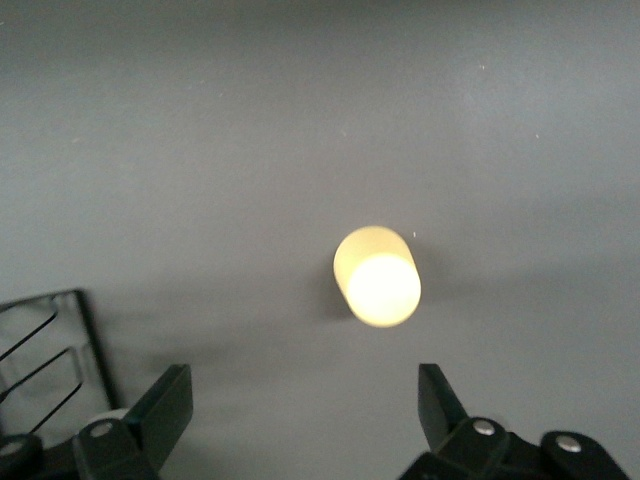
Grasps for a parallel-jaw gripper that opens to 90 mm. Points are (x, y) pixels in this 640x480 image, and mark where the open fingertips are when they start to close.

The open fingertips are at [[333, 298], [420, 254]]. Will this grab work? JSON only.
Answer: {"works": true}

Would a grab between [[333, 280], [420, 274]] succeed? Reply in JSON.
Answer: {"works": true}

